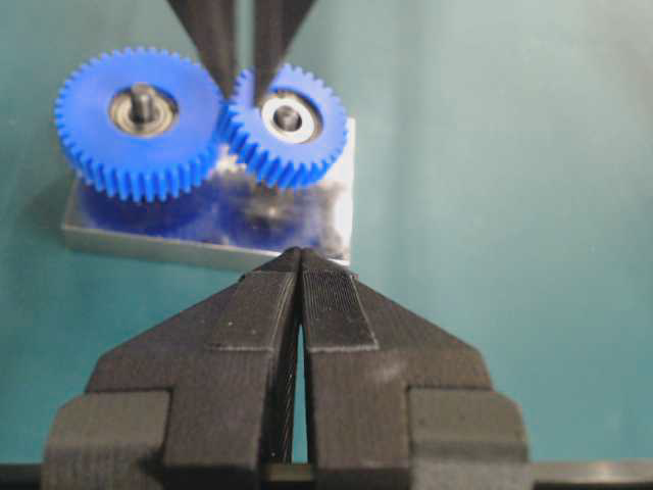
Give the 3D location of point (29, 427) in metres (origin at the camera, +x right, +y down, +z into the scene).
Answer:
(-0.127, 0.083, 0.287)

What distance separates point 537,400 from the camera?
0.329 m

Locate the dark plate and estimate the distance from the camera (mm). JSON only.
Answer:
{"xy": [123, 240], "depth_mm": 323}

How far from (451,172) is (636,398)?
16.3cm

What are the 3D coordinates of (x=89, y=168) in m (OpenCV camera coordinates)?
(-0.100, -0.032, 0.286)

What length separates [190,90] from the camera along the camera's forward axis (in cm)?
31.9

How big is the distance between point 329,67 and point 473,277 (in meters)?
0.171

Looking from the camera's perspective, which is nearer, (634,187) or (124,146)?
(124,146)

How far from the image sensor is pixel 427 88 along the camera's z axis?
43.4cm

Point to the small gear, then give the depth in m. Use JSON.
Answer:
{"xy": [291, 121], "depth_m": 0.302}

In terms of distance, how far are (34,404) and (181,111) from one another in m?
0.151

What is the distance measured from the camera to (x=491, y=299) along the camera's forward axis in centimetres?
35.6

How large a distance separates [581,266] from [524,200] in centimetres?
5.2

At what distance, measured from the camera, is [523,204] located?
394 millimetres

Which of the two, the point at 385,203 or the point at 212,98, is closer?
the point at 212,98

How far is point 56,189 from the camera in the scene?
0.352m

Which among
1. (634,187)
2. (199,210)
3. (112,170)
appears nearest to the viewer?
(112,170)

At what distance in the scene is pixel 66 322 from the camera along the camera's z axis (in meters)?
0.315

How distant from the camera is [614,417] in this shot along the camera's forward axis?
33.1 centimetres

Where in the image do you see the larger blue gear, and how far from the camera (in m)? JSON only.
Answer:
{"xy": [138, 107], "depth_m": 0.299}
